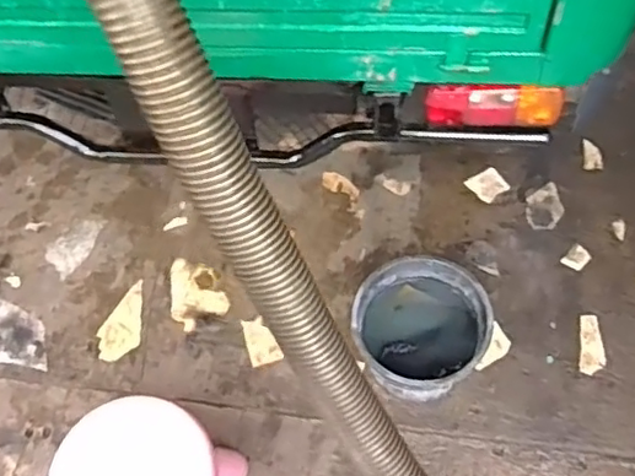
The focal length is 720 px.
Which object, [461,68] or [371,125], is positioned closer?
[461,68]

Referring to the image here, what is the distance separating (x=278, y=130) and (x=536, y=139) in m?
0.51

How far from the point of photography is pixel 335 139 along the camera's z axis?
4.103ft

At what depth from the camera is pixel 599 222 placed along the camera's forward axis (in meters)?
1.70

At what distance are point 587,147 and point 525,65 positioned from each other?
848mm

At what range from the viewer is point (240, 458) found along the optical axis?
1.50 meters

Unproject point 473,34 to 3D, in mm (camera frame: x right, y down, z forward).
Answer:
(217, -282, 991)

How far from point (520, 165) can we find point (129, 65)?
1.55 meters

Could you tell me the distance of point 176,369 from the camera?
1587 mm

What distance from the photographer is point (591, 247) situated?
1664 mm

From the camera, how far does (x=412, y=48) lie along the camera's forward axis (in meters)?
1.03

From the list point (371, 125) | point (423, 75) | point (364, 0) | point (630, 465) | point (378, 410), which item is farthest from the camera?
point (630, 465)

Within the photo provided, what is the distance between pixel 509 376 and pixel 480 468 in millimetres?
205

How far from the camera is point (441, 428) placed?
151.3 cm

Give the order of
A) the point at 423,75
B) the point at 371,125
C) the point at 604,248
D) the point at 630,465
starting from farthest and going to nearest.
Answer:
1. the point at 604,248
2. the point at 630,465
3. the point at 371,125
4. the point at 423,75

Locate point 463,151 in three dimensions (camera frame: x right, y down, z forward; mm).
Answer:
(370, -219, 1805)

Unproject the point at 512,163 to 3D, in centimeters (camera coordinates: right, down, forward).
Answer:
(49.1, -18.7, 179.1)

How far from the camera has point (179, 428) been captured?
4.117 ft

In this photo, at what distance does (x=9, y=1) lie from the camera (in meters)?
1.03

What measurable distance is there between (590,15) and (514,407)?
85.4cm

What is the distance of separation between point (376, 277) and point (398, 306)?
84 millimetres

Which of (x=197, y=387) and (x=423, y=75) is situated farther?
(x=197, y=387)

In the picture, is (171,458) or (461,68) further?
(171,458)
